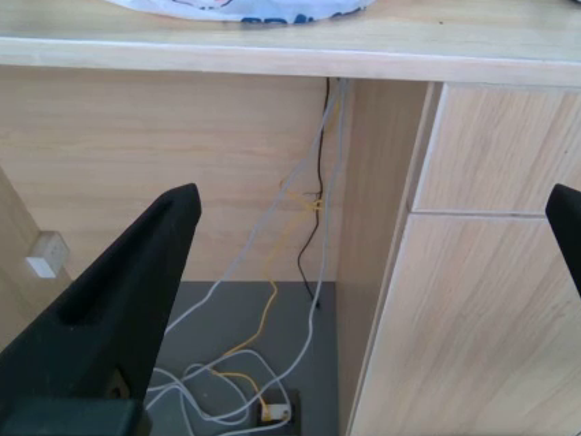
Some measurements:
What is the distance between the spot at (285, 346) and the cabinet drawer at pixel (563, 153), measured point to point? Give it in m. Roughly is fine. Use a full sentence. -> The segment joining the spot at (285, 346) and the cabinet drawer at pixel (563, 153) has a length of 0.91 meters.
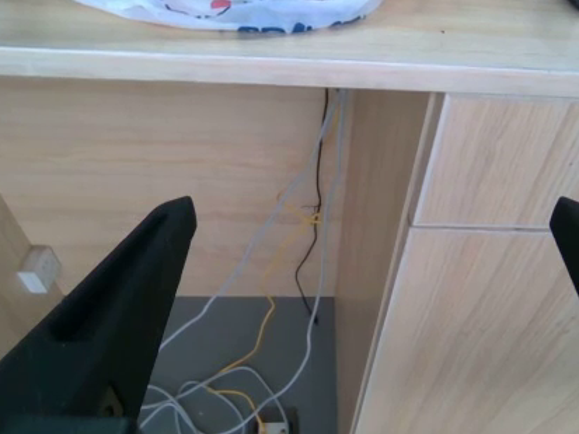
What is the distance between the spot at (473, 231) and the counter at pixel (457, 53), measured point to point? Give it in m. Roughly is fine. Use a full sentence. -> The segment joining the spot at (473, 231) and the counter at pixel (457, 53) has a length of 0.16 meters.
